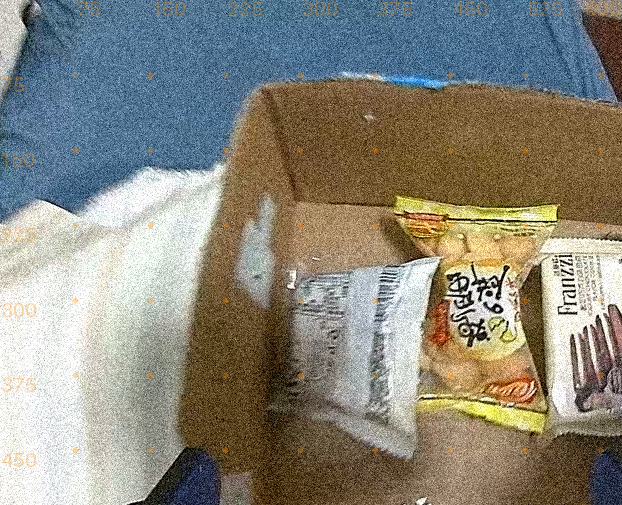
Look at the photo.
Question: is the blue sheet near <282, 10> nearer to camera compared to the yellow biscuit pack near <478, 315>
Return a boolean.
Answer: False

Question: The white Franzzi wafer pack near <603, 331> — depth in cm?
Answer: 22.5

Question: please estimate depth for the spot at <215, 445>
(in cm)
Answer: 18.2

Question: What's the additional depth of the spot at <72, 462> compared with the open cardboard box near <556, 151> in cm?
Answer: 3.5

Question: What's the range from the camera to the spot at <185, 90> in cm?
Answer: 84.6

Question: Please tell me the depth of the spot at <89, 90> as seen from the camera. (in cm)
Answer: 87.6

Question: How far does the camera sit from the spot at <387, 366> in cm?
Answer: 21.9

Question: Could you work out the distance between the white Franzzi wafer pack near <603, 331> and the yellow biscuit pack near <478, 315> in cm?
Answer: 7.9

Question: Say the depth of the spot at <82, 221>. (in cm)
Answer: 42.6

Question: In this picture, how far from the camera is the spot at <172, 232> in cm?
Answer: 31.4

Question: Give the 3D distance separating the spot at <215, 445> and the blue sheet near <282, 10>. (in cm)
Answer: 92.8

